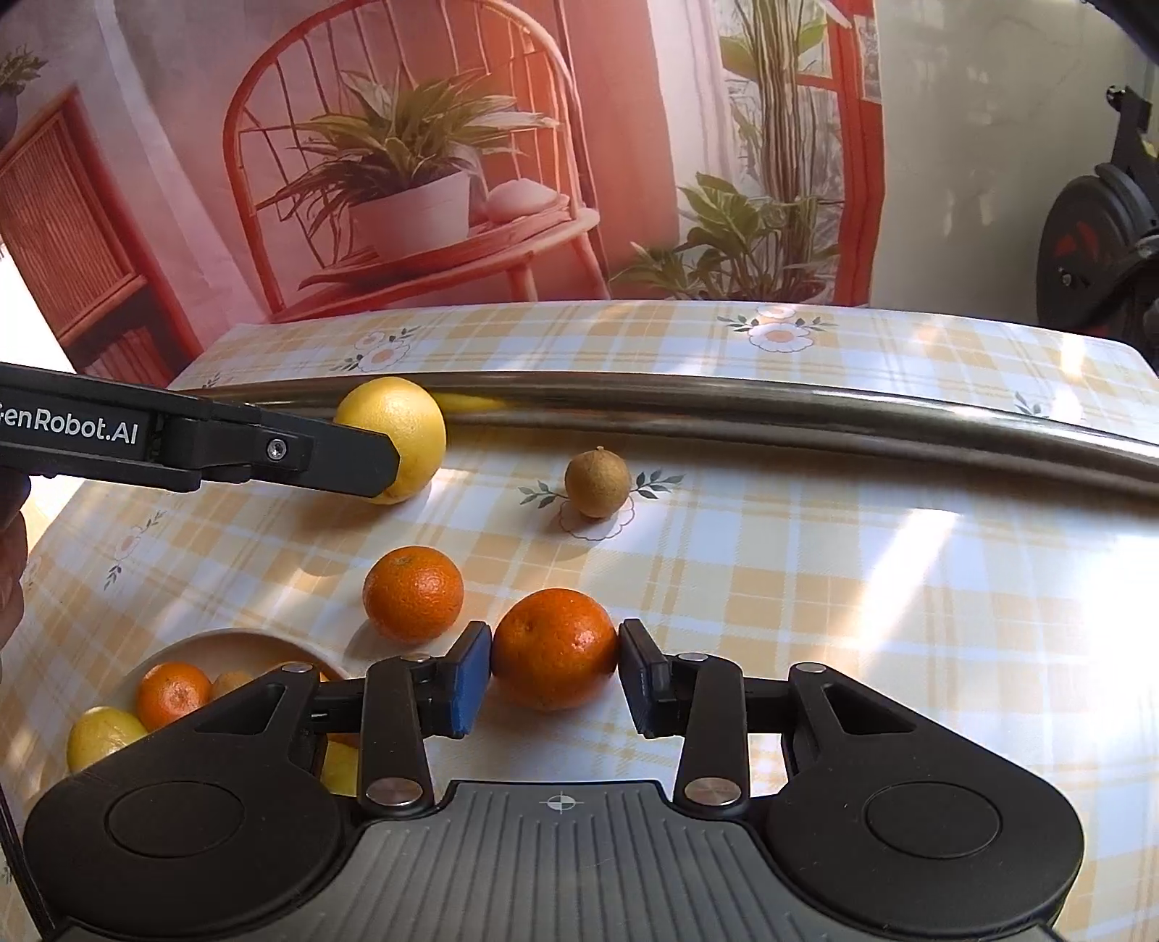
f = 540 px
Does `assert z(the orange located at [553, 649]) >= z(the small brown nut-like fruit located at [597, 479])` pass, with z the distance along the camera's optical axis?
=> No.
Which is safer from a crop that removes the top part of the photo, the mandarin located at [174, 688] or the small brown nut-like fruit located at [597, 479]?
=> The mandarin.
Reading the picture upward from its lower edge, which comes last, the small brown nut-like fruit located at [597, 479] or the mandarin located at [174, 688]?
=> The small brown nut-like fruit.
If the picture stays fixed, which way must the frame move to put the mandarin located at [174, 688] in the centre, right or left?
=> Left.
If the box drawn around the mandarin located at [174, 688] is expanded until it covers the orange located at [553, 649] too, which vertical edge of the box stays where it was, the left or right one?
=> Left.
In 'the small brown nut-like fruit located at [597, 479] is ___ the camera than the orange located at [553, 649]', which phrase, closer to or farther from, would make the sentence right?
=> Farther from.
